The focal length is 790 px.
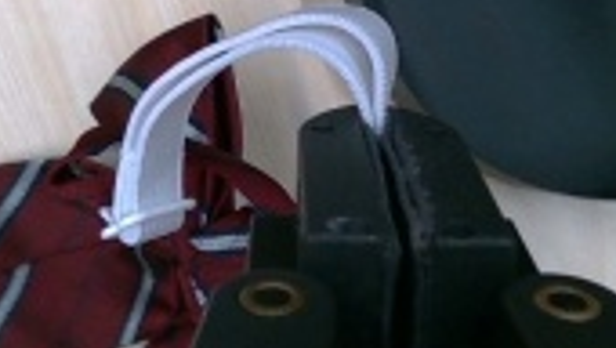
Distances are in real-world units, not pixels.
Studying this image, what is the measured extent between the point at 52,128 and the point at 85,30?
0.103 feet

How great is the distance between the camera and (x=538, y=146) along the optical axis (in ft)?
0.827

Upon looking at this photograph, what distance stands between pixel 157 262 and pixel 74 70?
0.209 feet

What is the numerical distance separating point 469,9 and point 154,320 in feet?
0.450

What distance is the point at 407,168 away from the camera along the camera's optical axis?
0.302 ft

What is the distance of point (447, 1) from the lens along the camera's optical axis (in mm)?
248

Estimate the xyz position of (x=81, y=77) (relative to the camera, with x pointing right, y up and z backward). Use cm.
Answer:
(-6.9, 3.0, -23.8)

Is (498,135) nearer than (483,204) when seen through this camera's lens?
No

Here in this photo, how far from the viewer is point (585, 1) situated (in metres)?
0.252

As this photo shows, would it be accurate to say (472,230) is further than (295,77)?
No

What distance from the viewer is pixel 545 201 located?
0.255 m

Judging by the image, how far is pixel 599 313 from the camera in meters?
0.070

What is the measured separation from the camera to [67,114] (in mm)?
238

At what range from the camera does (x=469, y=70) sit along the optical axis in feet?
0.818

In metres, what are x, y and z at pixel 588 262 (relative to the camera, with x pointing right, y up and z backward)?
(0.090, -0.028, -0.257)

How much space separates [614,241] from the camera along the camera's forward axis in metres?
0.258

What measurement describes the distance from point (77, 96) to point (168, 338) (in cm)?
7.8

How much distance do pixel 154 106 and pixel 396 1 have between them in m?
0.110

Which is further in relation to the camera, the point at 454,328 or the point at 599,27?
the point at 599,27

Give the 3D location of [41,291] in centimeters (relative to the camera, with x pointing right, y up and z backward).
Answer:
(-7.9, -3.5, -23.6)

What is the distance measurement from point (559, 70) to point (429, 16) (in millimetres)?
46
